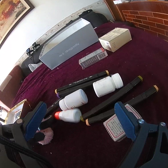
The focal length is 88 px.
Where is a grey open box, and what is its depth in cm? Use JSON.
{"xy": [70, 47], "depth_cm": 36.7}
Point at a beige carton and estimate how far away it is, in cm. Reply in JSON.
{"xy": [116, 39], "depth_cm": 23.9}
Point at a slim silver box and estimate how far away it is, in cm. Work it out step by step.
Pixel: (93, 58)
Edges: (80, 65), (106, 51)
Size in the image = √((106 − 80)² + (65 − 51)²) = 30 px
Actual size ≈ 9.1 cm
Distance from the camera = focal length × actual size / size in the image = 88 × 9.1 / 30 = 26.7 cm
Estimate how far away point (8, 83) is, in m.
1.187
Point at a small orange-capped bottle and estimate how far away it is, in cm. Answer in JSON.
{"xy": [68, 115], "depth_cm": 16.3}
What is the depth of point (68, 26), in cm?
45.3
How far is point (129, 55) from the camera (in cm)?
21.1
